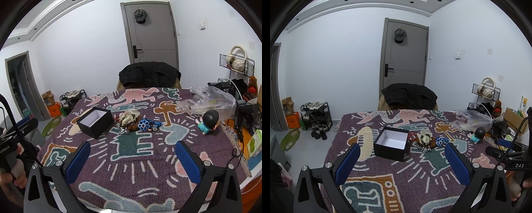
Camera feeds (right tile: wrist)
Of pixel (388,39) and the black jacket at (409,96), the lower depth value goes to the black jacket at (409,96).
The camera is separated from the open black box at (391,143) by 0.400 meters.
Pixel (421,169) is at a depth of 0.289 meters.
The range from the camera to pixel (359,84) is 1.610 meters.
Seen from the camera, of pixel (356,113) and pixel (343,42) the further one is pixel (343,42).
